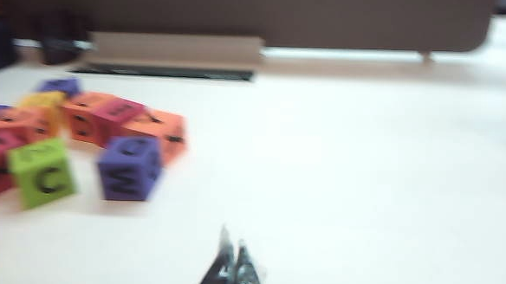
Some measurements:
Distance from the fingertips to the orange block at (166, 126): 15.2 inches.
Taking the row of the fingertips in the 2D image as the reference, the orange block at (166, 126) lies above it.
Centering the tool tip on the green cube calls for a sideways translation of 9.1 inches to the left.
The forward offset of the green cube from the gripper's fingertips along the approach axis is 9.4 inches.
